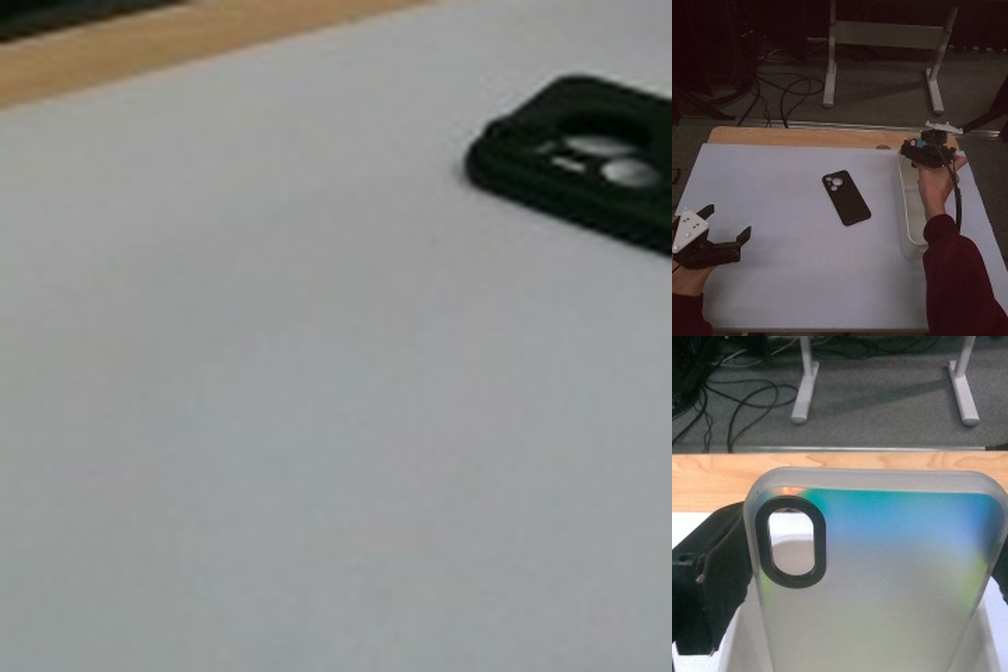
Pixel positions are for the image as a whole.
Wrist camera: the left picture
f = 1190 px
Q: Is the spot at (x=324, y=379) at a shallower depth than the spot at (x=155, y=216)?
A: Yes
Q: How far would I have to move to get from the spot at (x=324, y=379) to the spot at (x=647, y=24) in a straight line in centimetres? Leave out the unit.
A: 25.4
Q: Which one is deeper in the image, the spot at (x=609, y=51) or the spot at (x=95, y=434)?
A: spot at (x=609, y=51)
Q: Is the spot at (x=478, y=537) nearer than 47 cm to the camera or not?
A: Yes
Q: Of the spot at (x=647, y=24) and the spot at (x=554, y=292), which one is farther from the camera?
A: spot at (x=647, y=24)
